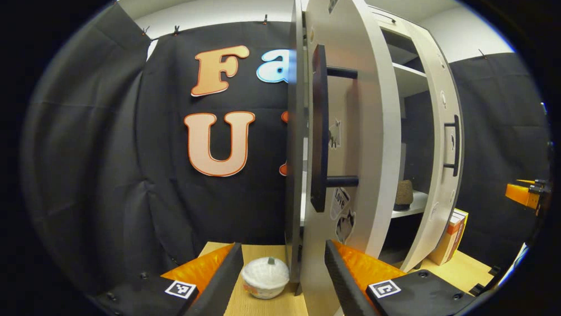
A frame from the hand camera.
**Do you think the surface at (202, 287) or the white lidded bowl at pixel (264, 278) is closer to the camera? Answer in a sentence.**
For the surface at (202, 287) versus the white lidded bowl at pixel (264, 278), closer to the camera is the surface at (202, 287).

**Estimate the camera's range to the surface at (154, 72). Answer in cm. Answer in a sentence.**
The scene depth at the surface at (154, 72) is 65.1 cm.

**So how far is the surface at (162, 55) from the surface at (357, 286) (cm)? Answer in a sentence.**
The straight-line distance between the surface at (162, 55) and the surface at (357, 286) is 115.4 cm.

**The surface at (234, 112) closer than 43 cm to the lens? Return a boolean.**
false

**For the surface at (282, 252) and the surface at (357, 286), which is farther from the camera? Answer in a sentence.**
Given the surface at (282, 252) and the surface at (357, 286), the farther one from the lens is the surface at (282, 252).

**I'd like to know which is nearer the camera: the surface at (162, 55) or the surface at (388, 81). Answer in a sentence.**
Between the surface at (162, 55) and the surface at (388, 81), the lens is nearest to the surface at (388, 81).

